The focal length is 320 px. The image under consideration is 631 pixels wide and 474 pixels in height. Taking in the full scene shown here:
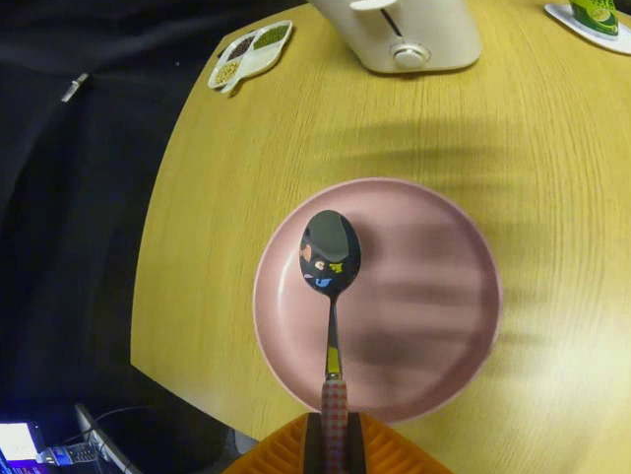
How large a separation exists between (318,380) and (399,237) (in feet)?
0.517

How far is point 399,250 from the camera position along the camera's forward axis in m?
0.253

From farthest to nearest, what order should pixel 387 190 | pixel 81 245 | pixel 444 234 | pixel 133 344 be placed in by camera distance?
1. pixel 81 245
2. pixel 133 344
3. pixel 387 190
4. pixel 444 234

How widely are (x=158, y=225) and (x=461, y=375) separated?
484 millimetres

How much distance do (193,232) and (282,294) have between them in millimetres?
204

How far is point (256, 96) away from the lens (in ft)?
1.444

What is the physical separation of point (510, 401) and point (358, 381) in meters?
0.127

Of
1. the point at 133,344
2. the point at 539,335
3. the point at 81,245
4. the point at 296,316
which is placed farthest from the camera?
the point at 81,245

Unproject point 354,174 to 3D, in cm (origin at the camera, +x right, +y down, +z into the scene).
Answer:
(3.7, -6.9, 30.5)

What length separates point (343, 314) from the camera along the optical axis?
0.875 ft

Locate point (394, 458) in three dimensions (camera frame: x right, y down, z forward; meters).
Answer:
(0.027, 0.087, 0.084)

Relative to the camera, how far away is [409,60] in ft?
0.841

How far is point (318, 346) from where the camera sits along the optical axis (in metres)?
0.268

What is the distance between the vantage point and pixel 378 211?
267 millimetres

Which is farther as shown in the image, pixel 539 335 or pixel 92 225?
pixel 92 225

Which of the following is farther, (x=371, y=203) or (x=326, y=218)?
(x=371, y=203)

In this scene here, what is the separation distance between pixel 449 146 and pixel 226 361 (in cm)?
34.7

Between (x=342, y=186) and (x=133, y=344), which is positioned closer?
(x=342, y=186)

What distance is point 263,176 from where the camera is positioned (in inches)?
14.78

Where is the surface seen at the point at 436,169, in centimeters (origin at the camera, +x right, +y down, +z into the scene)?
(10.2, -7.0, 26.0)

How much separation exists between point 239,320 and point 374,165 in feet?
0.768

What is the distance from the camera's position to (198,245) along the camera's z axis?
0.412 m

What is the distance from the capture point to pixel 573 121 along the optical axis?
19.6 cm
